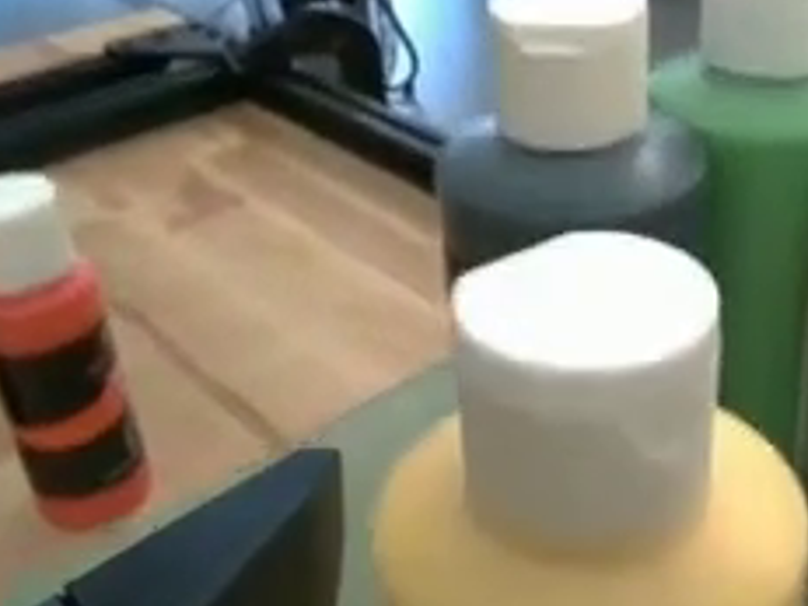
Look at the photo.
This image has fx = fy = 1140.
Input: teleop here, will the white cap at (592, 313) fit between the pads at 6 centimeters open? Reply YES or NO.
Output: YES.
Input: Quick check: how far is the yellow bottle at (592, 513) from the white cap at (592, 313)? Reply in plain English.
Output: Estimated: 2.0 centimeters.
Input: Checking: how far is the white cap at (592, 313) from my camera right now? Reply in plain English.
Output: 11.2 centimeters from the camera.
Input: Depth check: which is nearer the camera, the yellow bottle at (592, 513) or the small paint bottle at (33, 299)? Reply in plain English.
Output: Closer: the yellow bottle
